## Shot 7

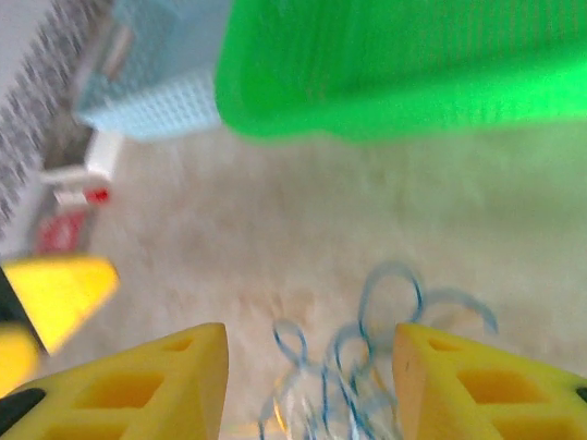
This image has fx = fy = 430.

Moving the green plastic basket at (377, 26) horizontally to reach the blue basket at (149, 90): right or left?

Left.

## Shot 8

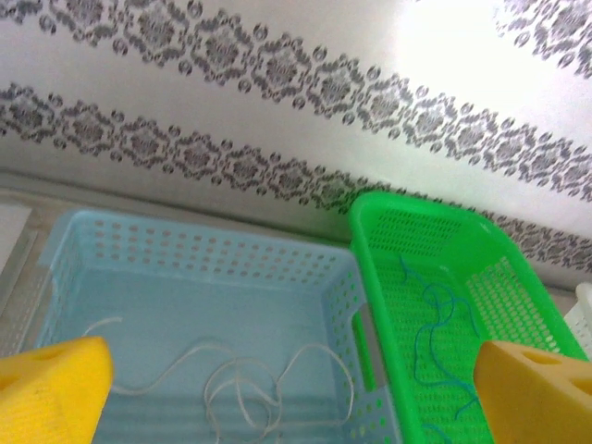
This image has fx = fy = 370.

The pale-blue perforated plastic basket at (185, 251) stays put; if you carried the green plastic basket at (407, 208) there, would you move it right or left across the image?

Left.

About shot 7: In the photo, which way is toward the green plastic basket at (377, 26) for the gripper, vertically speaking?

Up.

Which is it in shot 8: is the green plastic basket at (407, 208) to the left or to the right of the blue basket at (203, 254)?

Right.

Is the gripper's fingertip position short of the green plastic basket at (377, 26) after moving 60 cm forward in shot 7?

Nope.

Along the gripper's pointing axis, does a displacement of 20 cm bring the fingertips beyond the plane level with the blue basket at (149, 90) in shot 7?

Nope.

